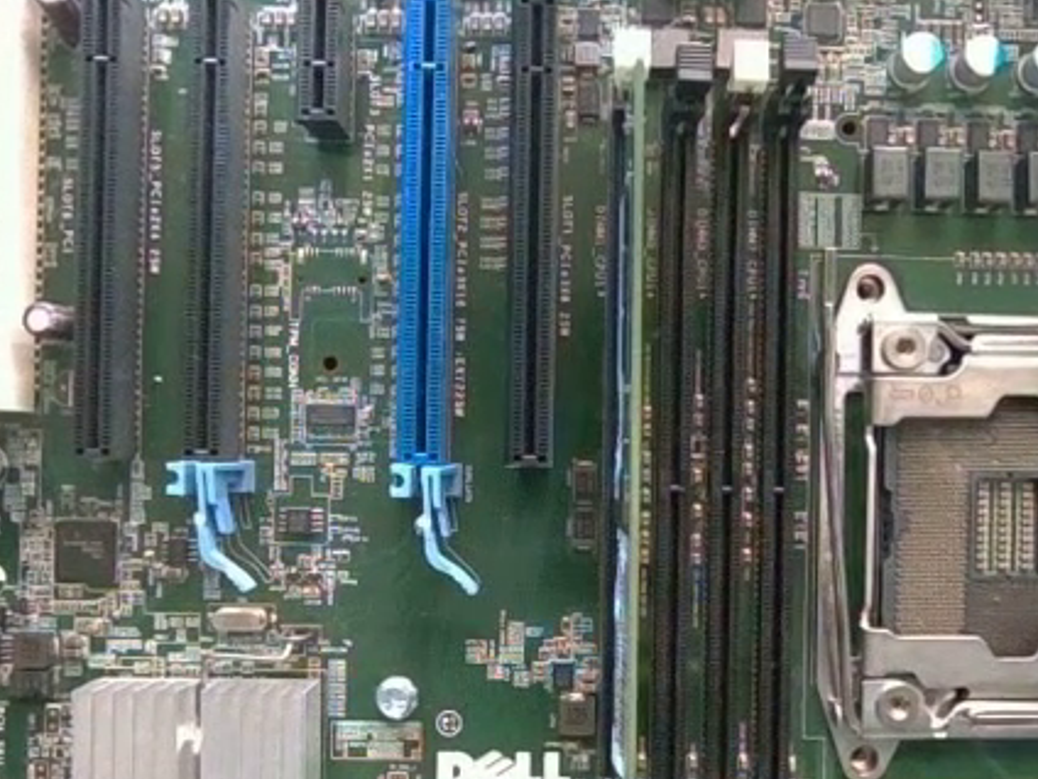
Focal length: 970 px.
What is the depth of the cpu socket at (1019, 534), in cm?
19.4
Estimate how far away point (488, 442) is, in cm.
19.3
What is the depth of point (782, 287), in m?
0.19
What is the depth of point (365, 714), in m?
0.19
